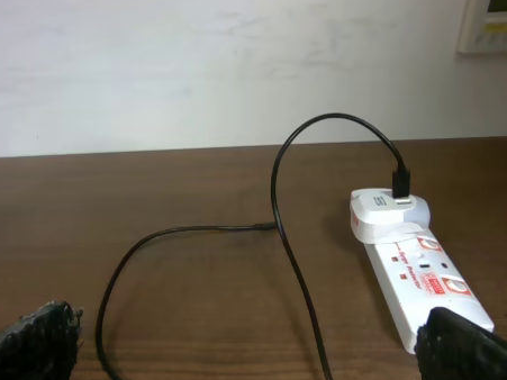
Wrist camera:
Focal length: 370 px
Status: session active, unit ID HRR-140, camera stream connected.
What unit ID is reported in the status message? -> The unit ID is HRR-140.
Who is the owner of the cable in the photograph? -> The owner of the cable cannot be determined from the photograph.
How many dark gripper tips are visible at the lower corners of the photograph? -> Two dark gripper tips are visible.
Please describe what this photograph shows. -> The photograph shows a black cable connected to a white adapter on a white power strip, which rests on a brown surface in front of a pale wall, with dark gripper tips at the lower corners.
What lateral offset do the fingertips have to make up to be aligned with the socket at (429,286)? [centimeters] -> 14.4cm right.
